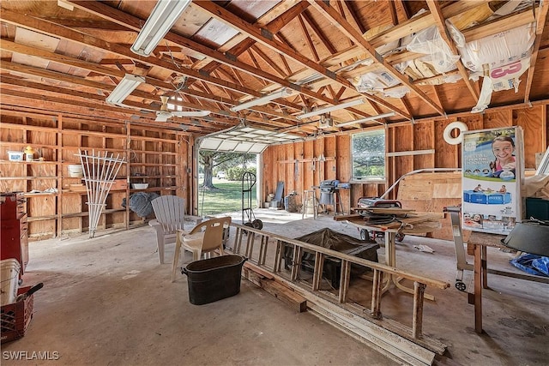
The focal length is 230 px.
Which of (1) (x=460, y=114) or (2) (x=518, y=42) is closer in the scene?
(2) (x=518, y=42)

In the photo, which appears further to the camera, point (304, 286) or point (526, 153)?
point (526, 153)

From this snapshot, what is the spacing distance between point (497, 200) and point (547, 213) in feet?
1.21

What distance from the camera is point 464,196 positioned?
2.29 meters

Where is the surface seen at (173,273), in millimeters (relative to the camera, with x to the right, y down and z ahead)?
(-1292, 1155, 2969)

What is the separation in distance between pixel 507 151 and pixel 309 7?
2480 mm

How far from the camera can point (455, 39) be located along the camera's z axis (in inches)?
92.9

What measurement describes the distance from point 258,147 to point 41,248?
6963 millimetres

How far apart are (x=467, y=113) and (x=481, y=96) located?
1.86 m

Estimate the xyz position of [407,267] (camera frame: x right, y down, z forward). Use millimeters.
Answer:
(1980, 1248, 3438)

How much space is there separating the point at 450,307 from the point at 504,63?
8.86ft

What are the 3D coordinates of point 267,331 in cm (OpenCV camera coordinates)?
(-6, 129, 201)

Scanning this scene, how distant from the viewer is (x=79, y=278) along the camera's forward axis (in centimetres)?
310

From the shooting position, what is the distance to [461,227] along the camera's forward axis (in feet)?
8.20

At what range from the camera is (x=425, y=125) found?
19.5 feet

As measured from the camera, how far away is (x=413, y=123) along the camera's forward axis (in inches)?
237

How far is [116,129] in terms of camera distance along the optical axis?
6371mm

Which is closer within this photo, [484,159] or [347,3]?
[484,159]

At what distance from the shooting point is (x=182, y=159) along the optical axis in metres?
7.59

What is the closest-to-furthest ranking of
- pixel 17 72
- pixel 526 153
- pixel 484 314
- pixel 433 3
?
pixel 433 3
pixel 484 314
pixel 17 72
pixel 526 153

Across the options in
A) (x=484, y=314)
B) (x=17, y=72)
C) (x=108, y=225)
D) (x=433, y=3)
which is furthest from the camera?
(x=108, y=225)

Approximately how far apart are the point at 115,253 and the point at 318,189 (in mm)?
6181

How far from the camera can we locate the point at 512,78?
9.52 ft
